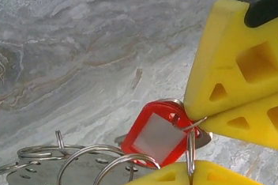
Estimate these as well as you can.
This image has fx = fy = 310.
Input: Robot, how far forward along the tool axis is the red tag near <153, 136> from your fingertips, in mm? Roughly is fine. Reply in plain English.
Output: 17 mm or so.
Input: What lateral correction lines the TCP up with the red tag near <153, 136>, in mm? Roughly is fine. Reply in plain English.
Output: That's 12 mm to the left.
